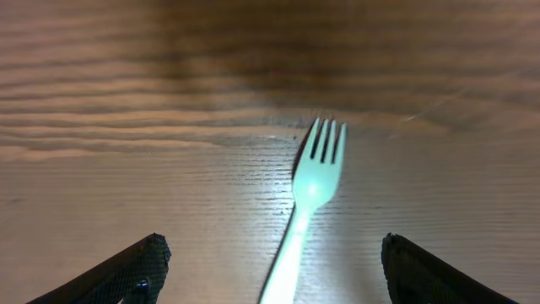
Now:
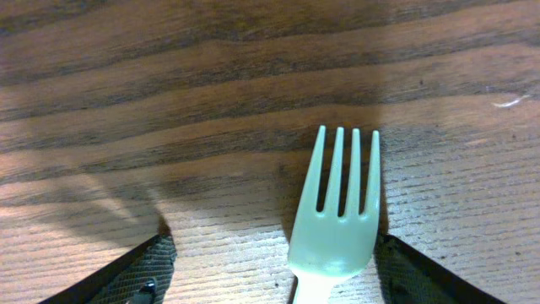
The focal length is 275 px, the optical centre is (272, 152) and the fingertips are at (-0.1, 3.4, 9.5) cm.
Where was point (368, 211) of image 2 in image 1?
[337, 162]
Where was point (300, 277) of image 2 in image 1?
[297, 202]
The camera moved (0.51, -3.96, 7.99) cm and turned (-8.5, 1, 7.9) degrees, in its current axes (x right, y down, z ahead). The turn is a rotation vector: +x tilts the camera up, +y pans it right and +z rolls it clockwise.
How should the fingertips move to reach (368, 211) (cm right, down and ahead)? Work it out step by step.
Match in image 1: (337, 162)
Lens distortion: small
Corrected for the turn = (337, 162) rotated by (8.5, -1, -7.9) degrees = (330, 112)
Disparity in y = 112 - 211 = -99 px
Pixels from centre = 112 - 152 = -40 px
Depth = (focal length × move down - pixels from centre × move ahead) / disparity = (275 × (-3.96) - (-40) × 7.99) / (-99) = (-1089 - (-319.6)) / (-99) = -769.4 / (-99) = 7.8 cm
Right of the camera = (x - centre x) × depth / focal length = (368 - 272) × 7.8 / 275 = 2.7 cm
Down from the camera = (y - centre y) × depth / focal length = (211 - 152) × 7.8 / 275 = 1.7 cm
Offset = (right, down, depth) - fingertips = (2.7, 1.7, 7.8) - (-0.1, 3.4, 9.5) = (2.8, -1.7, -1.7) cm
Would closing now pinch that exact spot? no
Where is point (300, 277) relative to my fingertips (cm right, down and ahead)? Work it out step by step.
Match in image 1: (297, 202)
Lens distortion: small
Corrected for the turn = (297, 202) rotated by (8.5, -1, -7.9) degrees = (296, 157)
Disparity in y = 157 - 277 = -120 px
Pixels from centre = 157 - 152 = 5 px
Depth = (focal length × move down - pixels from centre × move ahead) / disparity = (275 × (-3.96) - 5 × 7.99) / (-120) = (-1089 - 39.95) / (-120) = -1128.95 / (-120) = 9.4 cm
Right of the camera = (x - centre x) × depth / focal length = (300 - 272) × 9.4 / 275 = 1.0 cm
Down from the camera = (y - centre y) × depth / focal length = (277 - 152) × 9.4 / 275 = 4.3 cm
Offset = (right, down, depth) - fingertips = (1.0, 4.3, 9.4) - (-0.1, 3.4, 9.5) = (1.1, 0.9, -0.1) cm
Would closing now pinch that exact spot? yes
